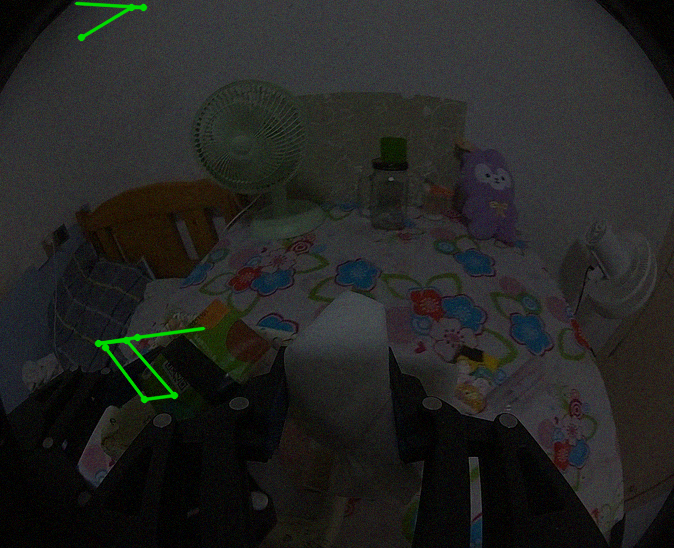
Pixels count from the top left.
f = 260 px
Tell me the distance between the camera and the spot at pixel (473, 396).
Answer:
21.8 cm
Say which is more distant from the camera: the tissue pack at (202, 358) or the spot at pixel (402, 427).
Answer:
the tissue pack at (202, 358)
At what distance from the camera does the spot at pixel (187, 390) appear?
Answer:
10.6 cm
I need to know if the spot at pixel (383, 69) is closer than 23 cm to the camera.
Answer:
nope
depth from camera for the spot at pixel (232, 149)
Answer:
35.7 cm
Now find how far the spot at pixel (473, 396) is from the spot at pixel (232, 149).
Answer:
47.5 cm
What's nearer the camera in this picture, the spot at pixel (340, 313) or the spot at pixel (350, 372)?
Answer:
the spot at pixel (350, 372)
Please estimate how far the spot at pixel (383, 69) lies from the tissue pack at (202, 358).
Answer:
61.4 cm
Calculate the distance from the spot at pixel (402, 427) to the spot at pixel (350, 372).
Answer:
2.8 cm
